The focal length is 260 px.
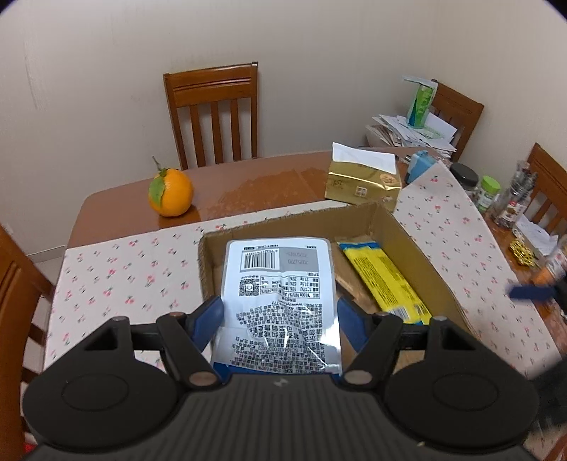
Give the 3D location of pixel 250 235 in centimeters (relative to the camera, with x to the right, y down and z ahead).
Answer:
(-3.7, -0.3, 32.7)

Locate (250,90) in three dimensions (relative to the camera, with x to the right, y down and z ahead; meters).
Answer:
(-0.122, -0.605, 0.960)

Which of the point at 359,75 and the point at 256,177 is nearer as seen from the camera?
the point at 256,177

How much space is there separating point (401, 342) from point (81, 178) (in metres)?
1.42

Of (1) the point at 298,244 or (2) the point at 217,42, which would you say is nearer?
(1) the point at 298,244

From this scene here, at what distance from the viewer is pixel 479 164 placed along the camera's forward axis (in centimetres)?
101.9

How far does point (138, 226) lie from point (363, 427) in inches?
17.94

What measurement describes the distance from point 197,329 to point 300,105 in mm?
1231

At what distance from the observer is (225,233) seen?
0.31 meters

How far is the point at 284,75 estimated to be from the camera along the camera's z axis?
1007 mm

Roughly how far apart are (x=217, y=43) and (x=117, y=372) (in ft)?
3.75

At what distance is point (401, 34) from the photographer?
933mm

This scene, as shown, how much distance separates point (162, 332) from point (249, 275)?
8.1 centimetres

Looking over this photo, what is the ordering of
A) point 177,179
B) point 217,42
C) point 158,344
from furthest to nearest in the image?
point 217,42, point 177,179, point 158,344

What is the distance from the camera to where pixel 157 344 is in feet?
0.28

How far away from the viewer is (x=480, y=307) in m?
0.31

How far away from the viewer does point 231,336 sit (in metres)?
0.14

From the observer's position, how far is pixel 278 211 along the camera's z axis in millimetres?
442

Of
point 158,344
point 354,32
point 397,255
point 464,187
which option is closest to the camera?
point 158,344

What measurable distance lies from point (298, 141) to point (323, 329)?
1256 millimetres

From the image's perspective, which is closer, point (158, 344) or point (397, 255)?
point (158, 344)

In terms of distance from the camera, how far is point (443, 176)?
439 millimetres

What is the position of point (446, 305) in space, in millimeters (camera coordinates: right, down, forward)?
(187, 76, 248)
